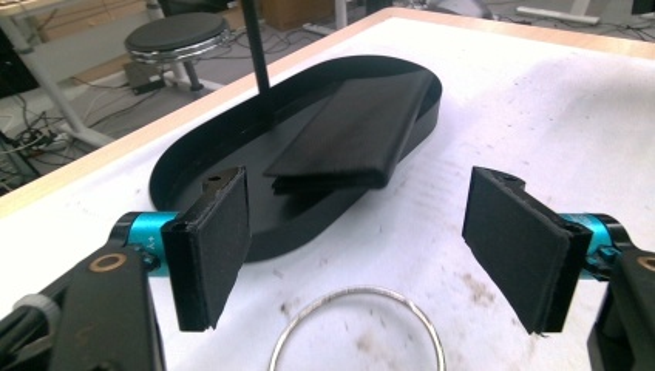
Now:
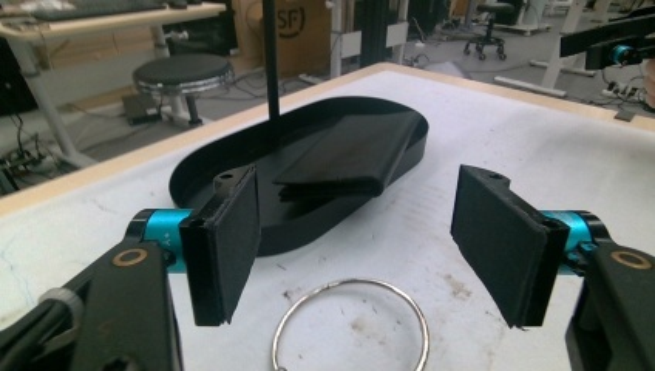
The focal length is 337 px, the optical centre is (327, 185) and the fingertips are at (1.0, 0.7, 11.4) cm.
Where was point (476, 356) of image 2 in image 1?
out of view
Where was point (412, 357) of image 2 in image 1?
out of view
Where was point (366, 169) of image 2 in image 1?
[368, 156]
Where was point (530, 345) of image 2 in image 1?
[564, 361]
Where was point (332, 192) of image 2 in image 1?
[331, 184]
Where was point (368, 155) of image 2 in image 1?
[371, 135]
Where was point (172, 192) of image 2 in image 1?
[153, 191]
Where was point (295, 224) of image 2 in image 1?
[291, 224]
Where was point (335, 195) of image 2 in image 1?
[334, 188]
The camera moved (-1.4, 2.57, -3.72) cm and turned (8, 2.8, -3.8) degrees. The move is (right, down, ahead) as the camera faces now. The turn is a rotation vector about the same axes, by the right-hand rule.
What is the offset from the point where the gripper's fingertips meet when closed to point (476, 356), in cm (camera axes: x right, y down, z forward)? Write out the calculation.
Same point in image 1: out of view, so can't triangulate
Estimated depth ≈ 19.0 cm
Right of the camera = (x - centre x) × depth / focal length = (476 - 327) × 19.0 / 337 = 8.4 cm
Down from the camera = (y - centre y) × depth / focal length = (356 - 185) × 19.0 / 337 = 9.6 cm
From the fingertips = (right, down, depth) - fingertips = (8.4, 9.6, 19.0) - (1.0, 0.7, 11.4) = (7.4, 8.9, 7.6) cm
Between the fingers? no
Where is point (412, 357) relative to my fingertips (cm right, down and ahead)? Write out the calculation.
Same point in image 1: out of view, so can't triangulate
Estimated depth ≈ 19.0 cm
Right of the camera = (x - centre x) × depth / focal length = (412 - 327) × 19.0 / 337 = 4.8 cm
Down from the camera = (y - centre y) × depth / focal length = (357 - 185) × 19.0 / 337 = 9.7 cm
From the fingertips = (right, down, depth) - fingertips = (4.8, 9.7, 19.0) - (1.0, 0.7, 11.4) = (3.8, 9.0, 7.6) cm
Between the fingers? no
